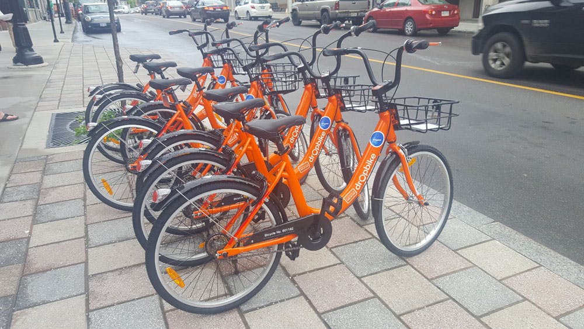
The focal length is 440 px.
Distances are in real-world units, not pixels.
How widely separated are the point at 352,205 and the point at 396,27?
47.6 feet

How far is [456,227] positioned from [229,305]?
1897 millimetres

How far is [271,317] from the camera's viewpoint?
2471 millimetres

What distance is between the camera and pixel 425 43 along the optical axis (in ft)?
8.41

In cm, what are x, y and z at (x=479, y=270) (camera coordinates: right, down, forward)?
(122, 69, 286)

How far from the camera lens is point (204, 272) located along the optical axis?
9.36 ft

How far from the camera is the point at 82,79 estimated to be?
9.88 metres

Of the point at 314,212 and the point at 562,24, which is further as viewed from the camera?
the point at 562,24

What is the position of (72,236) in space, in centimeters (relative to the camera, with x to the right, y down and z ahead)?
(-166, 54, 333)

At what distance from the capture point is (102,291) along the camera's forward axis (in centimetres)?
269

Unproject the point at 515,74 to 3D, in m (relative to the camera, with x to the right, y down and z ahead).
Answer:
(4.43, -1.79, 8.73)

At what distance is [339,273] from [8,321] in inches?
76.1

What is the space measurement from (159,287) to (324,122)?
63.6 inches

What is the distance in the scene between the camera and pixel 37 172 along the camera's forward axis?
4574 mm

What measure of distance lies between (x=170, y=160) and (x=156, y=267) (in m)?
0.73

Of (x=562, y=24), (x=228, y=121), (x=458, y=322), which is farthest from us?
(x=562, y=24)

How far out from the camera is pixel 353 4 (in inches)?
798

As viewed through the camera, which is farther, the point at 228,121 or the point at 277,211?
the point at 228,121

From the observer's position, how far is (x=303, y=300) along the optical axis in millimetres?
2598

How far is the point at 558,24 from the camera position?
24.9 feet

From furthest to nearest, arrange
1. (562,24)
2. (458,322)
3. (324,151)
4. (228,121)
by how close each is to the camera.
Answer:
(562,24) > (324,151) > (228,121) > (458,322)

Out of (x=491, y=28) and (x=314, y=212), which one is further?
(x=491, y=28)

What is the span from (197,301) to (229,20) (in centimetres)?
3284
